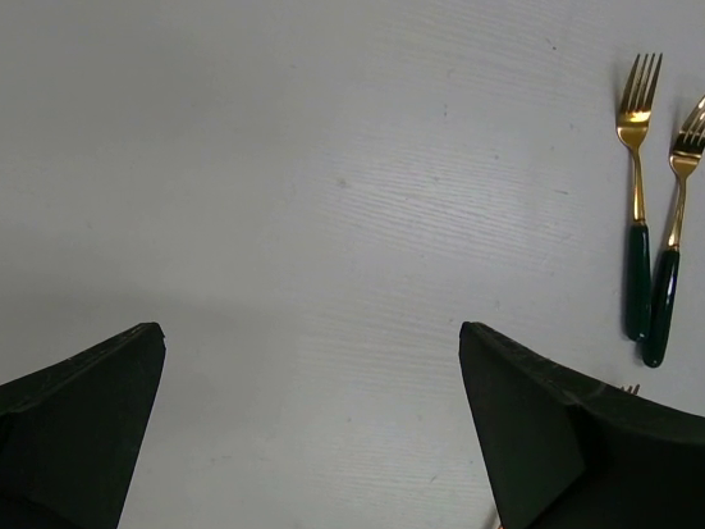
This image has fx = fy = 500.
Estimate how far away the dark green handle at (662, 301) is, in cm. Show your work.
Real size ~ 8.3 cm
Edge pixels: (650, 367), (672, 249)
Size in pixels = sqrt((672 - 650)**2 + (367 - 249)**2) = 120 px
Distance from the camera = focal length * real size / size in pixels = 500 * 8.3 / 120 = 34.6 cm
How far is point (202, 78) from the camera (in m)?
0.298
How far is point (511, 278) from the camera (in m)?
0.337
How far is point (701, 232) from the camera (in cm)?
35.3
